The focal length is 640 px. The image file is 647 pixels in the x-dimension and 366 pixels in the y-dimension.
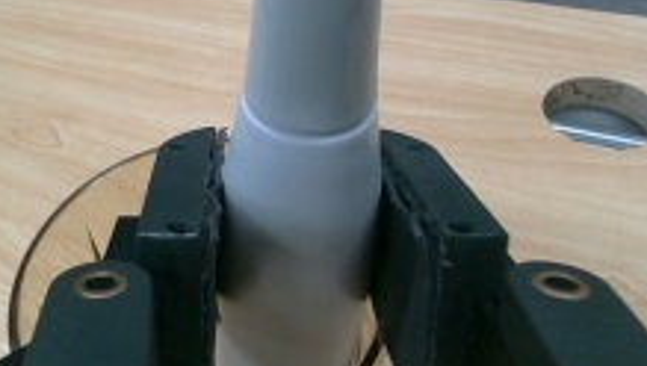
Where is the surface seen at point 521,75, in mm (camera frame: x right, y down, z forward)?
(95, -53, 326)

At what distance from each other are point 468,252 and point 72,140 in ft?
0.889

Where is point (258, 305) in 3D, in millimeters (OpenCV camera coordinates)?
(-10, 17, 92)

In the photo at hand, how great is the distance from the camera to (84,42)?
36.5 cm

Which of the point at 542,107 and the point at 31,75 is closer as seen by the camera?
the point at 542,107

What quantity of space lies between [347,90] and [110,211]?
0.285 ft

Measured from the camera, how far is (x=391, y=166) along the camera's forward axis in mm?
98

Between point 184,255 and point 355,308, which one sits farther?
point 355,308

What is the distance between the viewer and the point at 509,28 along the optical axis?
0.354 m

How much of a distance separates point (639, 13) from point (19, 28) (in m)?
1.247

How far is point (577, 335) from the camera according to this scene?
0.066m

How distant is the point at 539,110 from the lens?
0.308 metres

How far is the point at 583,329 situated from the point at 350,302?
0.036 metres

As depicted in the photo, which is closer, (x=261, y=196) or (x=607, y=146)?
(x=261, y=196)

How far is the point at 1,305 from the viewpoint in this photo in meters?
0.240

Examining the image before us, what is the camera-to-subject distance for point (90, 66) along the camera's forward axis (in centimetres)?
34.9

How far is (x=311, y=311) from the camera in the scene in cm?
9.3

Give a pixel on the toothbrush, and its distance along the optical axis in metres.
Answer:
[317,54], 0.076 metres
